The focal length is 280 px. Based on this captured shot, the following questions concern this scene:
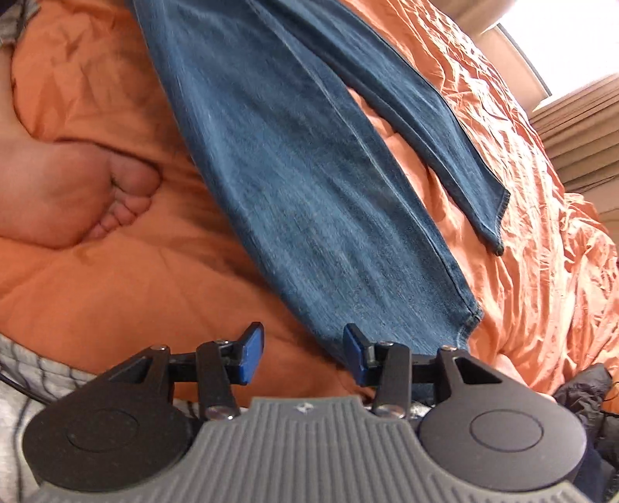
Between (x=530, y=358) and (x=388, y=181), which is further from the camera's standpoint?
(x=530, y=358)

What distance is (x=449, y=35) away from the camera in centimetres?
62.0

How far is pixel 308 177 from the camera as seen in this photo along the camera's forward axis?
0.741ft

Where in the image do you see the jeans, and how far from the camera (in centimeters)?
[309, 185], 22.4 centimeters

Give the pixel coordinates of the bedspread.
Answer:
(115, 290)

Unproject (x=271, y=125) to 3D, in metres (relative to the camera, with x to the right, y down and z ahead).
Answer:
(-0.029, -0.112, 0.221)

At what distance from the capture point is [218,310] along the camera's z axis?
175 mm

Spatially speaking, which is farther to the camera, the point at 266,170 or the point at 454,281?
the point at 454,281

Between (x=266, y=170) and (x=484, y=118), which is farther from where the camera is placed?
(x=484, y=118)

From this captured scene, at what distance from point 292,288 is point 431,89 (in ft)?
1.417

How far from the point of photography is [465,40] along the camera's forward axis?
2.340 ft

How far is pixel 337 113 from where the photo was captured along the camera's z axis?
0.829 feet

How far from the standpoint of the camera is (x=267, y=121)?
221 mm

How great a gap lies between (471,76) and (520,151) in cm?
24.9

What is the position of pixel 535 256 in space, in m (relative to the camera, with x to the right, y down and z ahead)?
(0.460, -0.006, 0.447)

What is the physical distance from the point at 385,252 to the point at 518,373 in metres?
0.343

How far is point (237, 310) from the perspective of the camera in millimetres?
179

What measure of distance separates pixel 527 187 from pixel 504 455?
736mm

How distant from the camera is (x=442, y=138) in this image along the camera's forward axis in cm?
36.2
